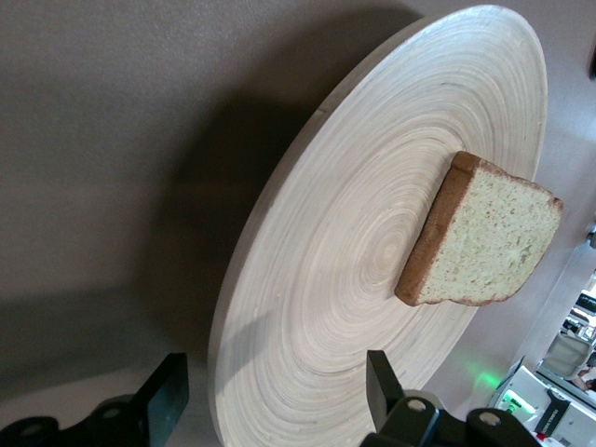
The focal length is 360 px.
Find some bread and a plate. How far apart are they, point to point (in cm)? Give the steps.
Bread: at (485, 232), depth ~ 27.0 cm
Plate: at (325, 280), depth ~ 21.0 cm
Difference in the image plane ~ 12.8 cm
Depth difference = 27.0 - 21.0 = 6.0 cm
Straight-line distance = sqrt(difference in the image plane**2 + depth difference**2) = sqrt(12.8**2 + 6.0**2) = 14.1 cm
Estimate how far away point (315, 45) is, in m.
0.157
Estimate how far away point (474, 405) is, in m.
0.860
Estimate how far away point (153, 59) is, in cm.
11.7
